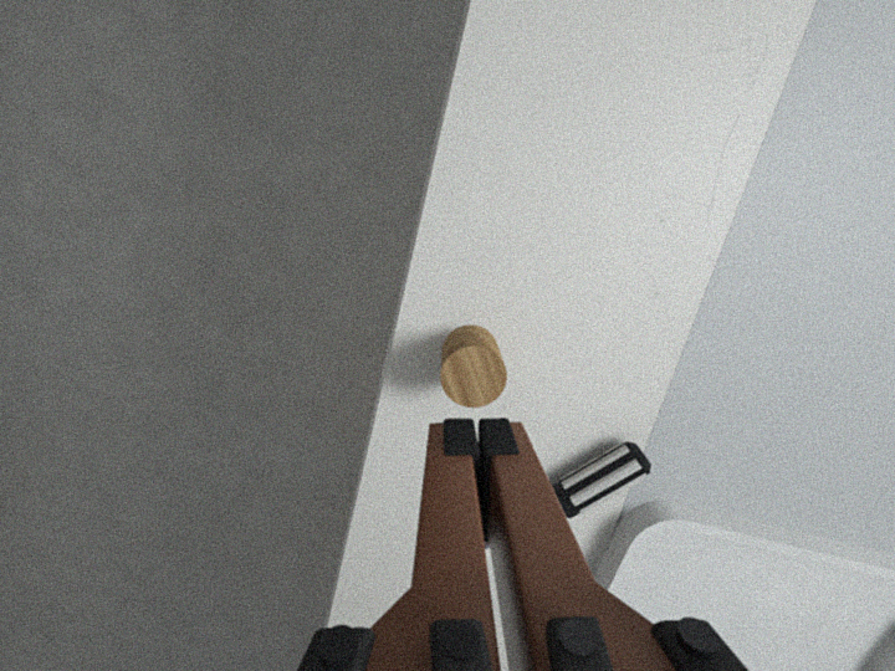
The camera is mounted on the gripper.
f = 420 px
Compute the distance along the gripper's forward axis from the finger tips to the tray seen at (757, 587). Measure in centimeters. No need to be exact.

I'd say 9 centimeters.

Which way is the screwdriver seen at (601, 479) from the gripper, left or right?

right

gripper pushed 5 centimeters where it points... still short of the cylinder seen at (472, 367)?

Yes.

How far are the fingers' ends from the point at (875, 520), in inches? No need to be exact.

11 inches in a straight line.

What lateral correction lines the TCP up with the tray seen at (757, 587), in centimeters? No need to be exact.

From here, 18 centimeters right.

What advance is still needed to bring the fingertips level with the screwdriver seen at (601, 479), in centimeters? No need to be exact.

That'd be 8 centimeters.

